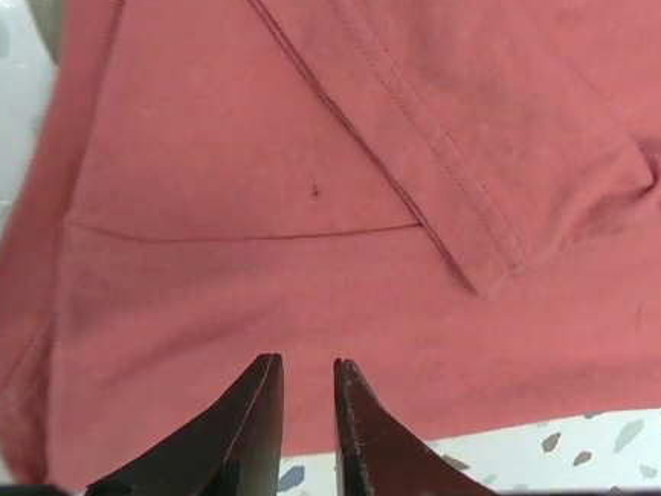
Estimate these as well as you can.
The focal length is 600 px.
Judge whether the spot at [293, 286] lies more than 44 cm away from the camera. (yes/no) no
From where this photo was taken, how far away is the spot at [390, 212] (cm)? Somewhere near 20.6 cm.
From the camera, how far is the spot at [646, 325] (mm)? Roughly 258 mm.
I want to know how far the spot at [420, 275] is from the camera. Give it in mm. The camera is 218 mm from the spot at [420, 275].
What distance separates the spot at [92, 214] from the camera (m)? 0.179 m, roughly.
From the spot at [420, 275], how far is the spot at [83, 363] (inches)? About 4.7 in apart.
